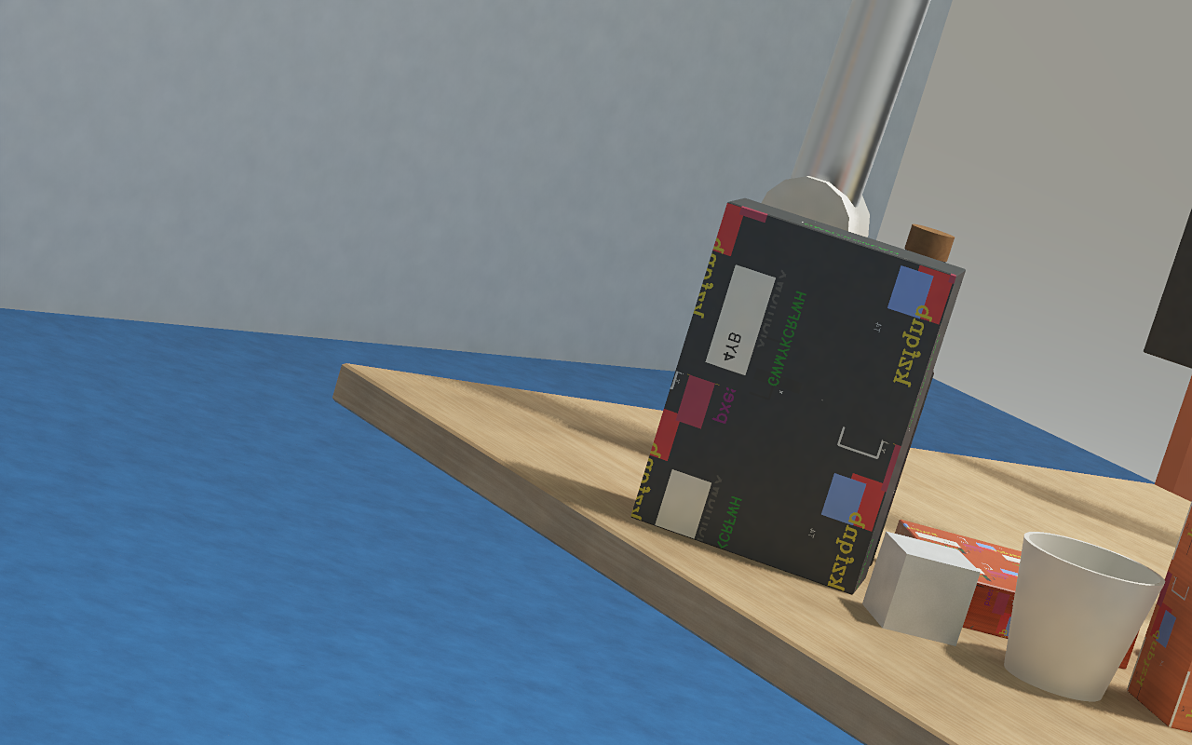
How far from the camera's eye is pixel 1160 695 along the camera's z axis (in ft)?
5.422

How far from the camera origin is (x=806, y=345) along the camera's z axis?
1720 millimetres

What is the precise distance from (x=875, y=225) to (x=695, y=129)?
2.864ft

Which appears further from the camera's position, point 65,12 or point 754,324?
point 65,12

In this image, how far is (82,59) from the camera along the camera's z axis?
5.135 meters

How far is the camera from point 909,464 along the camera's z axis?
2.264m

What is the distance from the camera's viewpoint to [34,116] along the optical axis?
5.100m

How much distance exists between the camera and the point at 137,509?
13.440 ft

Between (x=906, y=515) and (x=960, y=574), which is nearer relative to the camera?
(x=960, y=574)

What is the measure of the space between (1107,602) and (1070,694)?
0.064m

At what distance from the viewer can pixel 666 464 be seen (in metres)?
1.750

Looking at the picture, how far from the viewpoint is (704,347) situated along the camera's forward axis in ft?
5.694

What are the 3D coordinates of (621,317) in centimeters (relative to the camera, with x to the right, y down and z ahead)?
(6.3, -13.6, 656.1)

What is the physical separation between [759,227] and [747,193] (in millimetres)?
5057

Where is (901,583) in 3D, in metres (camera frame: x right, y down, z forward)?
(0.190, 0.131, 1.662)

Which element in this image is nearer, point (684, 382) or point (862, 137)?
point (684, 382)

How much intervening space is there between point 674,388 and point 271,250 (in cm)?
398.8
